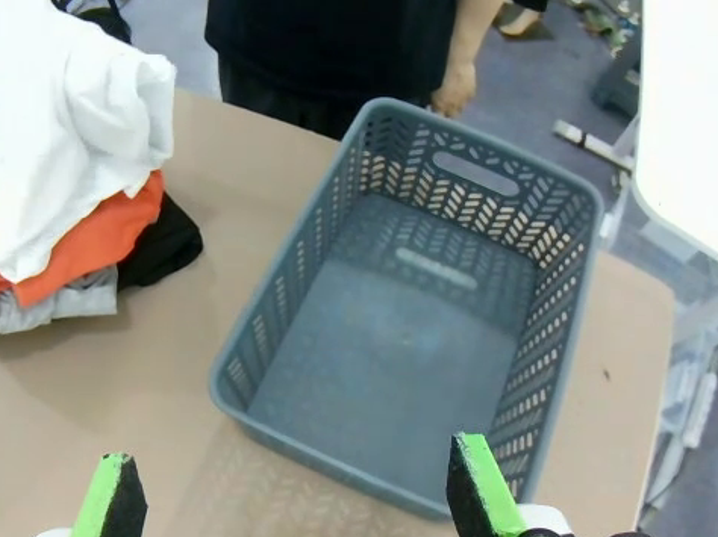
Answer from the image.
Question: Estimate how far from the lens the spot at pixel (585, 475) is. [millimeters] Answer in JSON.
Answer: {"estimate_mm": 452}

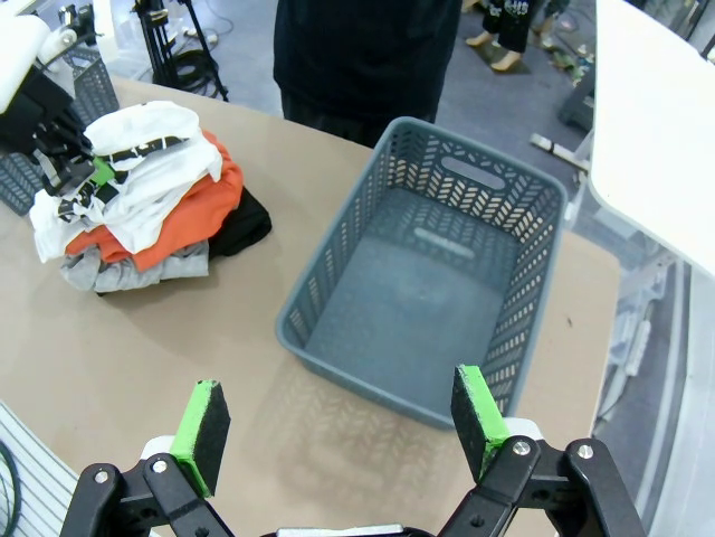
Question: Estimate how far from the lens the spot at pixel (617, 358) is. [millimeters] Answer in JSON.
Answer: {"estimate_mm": 1305}

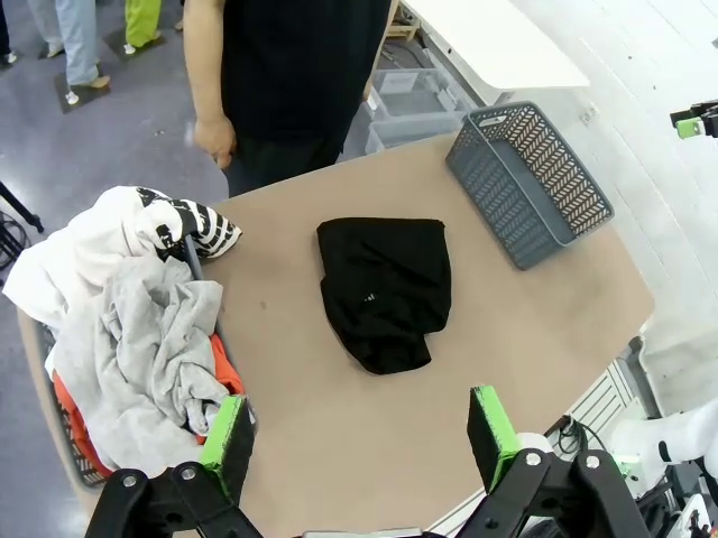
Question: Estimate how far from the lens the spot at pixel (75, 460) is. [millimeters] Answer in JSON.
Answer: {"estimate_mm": 328}

